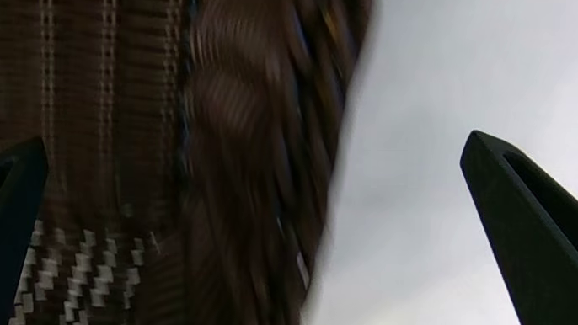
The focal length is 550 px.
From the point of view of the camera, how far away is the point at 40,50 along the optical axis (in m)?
0.208

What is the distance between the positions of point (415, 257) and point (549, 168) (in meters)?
0.067

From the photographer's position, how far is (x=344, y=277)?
0.847ft

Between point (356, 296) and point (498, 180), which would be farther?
point (356, 296)

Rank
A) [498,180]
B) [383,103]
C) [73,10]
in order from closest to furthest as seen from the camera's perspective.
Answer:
1. [498,180]
2. [73,10]
3. [383,103]

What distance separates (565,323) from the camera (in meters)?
0.097

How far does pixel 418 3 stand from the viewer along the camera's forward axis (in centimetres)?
22.4

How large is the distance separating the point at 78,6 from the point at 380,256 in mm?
169

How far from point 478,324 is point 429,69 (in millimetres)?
123

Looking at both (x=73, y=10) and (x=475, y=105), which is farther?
(x=475, y=105)

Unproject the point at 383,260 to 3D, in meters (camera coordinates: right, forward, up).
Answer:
(0.042, 0.257, -0.045)

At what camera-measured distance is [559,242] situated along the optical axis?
0.322ft

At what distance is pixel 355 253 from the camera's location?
10.04 inches

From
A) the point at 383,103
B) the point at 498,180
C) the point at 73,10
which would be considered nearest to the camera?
the point at 498,180

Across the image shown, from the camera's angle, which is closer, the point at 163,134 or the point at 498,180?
the point at 498,180

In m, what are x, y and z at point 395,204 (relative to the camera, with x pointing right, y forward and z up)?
(0.045, 0.249, -0.019)

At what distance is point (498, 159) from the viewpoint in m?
0.119

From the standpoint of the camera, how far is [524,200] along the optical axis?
10.9 centimetres

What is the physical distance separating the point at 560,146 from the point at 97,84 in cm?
19.4

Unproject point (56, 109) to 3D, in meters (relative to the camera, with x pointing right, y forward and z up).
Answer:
(-0.096, 0.215, 0.022)

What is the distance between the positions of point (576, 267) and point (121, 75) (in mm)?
172

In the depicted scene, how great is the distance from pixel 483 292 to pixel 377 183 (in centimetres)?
7.4

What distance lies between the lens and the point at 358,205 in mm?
248
